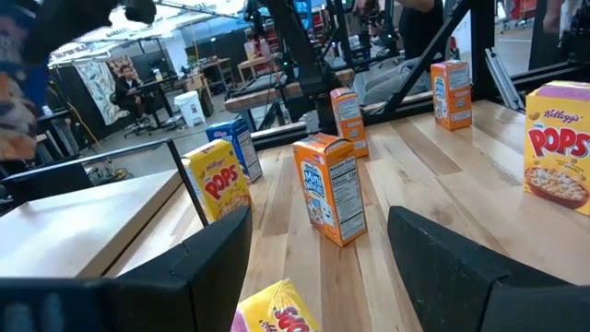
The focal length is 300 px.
30 cm forward along the gripper axis — would that still leave it short of the orange box located at (324, 152)? Return JSON.
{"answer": false}
In the gripper's frame, where vertically is the yellow cereal box located at (558, 102) compared with the gripper's line of pointing in cm? Return JSON. Positive means down.
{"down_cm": -1.6}
The yellow cereal box located at (558, 102): how far in front of the fingers, along the direction the hand points in cm? Return JSON.
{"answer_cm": 20.3}
